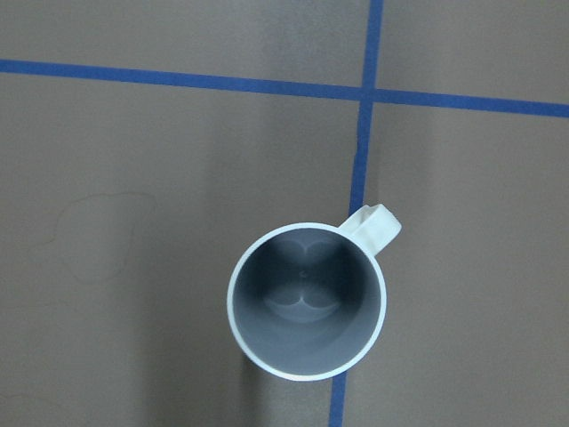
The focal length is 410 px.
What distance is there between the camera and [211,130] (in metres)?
0.314

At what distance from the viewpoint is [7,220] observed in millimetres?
320

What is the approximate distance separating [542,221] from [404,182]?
107 mm

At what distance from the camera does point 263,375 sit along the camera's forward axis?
12.42 inches

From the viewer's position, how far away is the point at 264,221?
0.314 m

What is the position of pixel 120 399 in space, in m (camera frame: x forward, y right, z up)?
(0.319, -0.128, -0.146)

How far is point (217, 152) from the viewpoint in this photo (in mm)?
314

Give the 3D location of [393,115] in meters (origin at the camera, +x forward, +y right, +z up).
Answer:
(0.310, 0.081, 0.073)

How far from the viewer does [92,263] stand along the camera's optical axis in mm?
318

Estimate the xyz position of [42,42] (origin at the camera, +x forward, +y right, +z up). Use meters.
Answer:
(0.317, -0.189, 0.132)

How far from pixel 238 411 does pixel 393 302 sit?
0.145 meters

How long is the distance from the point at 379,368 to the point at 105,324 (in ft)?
0.700

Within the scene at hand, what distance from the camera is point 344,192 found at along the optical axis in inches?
12.28

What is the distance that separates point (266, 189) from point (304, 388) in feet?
0.509

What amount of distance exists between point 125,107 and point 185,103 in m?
0.046

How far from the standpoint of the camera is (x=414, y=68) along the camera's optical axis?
1.014 feet

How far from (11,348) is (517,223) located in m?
0.401

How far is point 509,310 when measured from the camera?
0.309 meters
